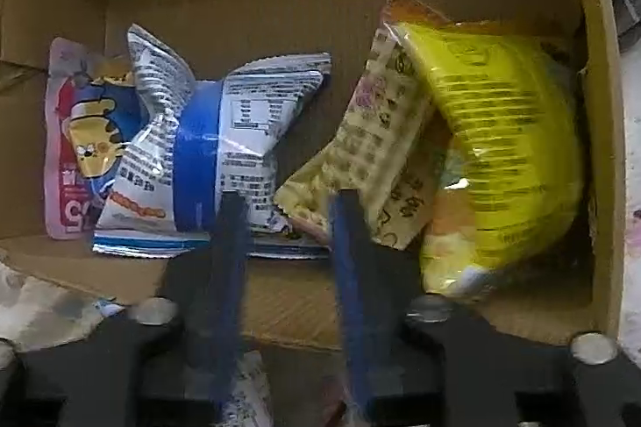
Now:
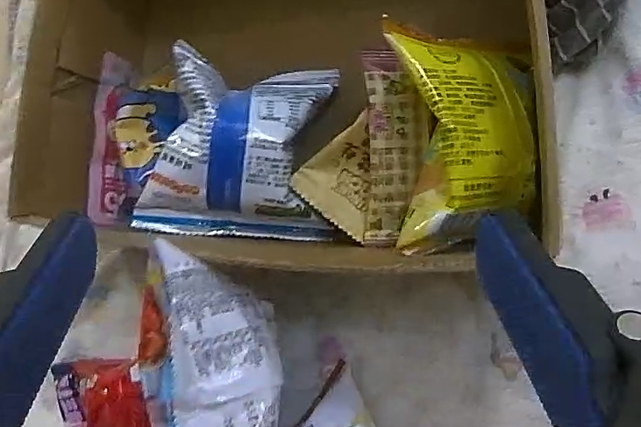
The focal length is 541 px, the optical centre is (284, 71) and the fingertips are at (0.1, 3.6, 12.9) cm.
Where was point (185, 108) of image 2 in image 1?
[145, 108]
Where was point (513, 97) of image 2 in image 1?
[556, 106]
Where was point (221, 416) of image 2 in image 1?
out of view
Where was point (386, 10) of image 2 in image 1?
out of view
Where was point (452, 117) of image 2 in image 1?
[485, 146]
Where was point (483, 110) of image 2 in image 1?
[522, 130]
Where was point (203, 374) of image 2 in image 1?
out of view
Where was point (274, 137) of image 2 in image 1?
[252, 149]
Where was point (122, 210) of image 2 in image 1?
[86, 223]
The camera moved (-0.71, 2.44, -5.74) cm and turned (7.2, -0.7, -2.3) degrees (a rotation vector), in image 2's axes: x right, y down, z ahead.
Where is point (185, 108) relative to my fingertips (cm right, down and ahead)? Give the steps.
Same point in image 1: (145, 108)
Lens distortion: small
With the camera's turn undone = (145, 108) rotated by (-7.2, 0.7, 2.3) degrees = (147, 171)
Parallax in y = 171 - 108 = 63 px
Pixels from centre = 171 - 71 = 100 px
Depth = (focal length × move down - pixels from centre × move ahead) / parallax = (541 × 2.44 - 100 × (-5.74)) / 63 = (1320.04 - (-574)) / 63 = 1894.04 / 63 = 30.1 cm
Right of the camera = (x - centre x) × depth / focal length = (185 - 284) × 30.1 / 541 = -5.5 cm
Down from the camera = (y - centre y) × depth / focal length = (108 - 71) × 30.1 / 541 = 2.1 cm
From the fingertips = (right, down, depth) - fingertips = (-5.5, 2.1, 30.1) - (0.1, 3.6, 12.9) = (-5.6, -1.5, 17.2) cm
Between the fingers? no
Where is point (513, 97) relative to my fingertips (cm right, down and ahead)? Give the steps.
Same point in image 1: (556, 106)
Lens distortion: large, but it mostly cancels out here
With the camera's turn undone = (556, 106) rotated by (-7.2, 0.7, 2.3) degrees = (566, 187)
Parallax in y = 187 - 97 = 90 px
Pixels from centre = 187 - 71 = 116 px
Depth = (focal length × move down - pixels from centre × move ahead) / parallax = (541 × 2.44 - 116 × (-5.74)) / 90 = (1320.04 - (-665.84)) / 90 = 1985.88 / 90 = 22.1 cm
Right of the camera ≈ 10.0 cm
Down from the camera ≈ 1.1 cm
From the fingertips = (right, down, depth) - fingertips = (10.0, 1.1, 22.1) - (0.1, 3.6, 12.9) = (9.9, -2.5, 9.2) cm
Between the fingers? no
